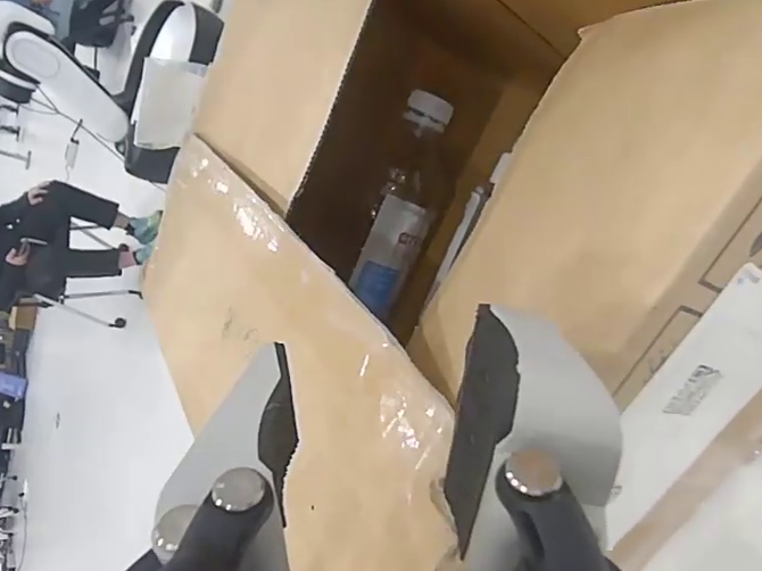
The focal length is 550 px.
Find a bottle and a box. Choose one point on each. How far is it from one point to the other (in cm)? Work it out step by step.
Bottle: pixel (415, 191), depth ≈ 35.9 cm
Box: pixel (703, 138), depth ≈ 12.1 cm
Difference in the image plane ≈ 8.2 cm
Depth difference = 35.9 − 12.1 = 23.8 cm
Straight-line distance = √(difference in the image plane² + depth difference²) = √(8.2² + 23.8²) = 25.2 cm
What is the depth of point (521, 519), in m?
0.080
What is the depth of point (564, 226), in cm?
15.7
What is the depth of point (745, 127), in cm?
11.2
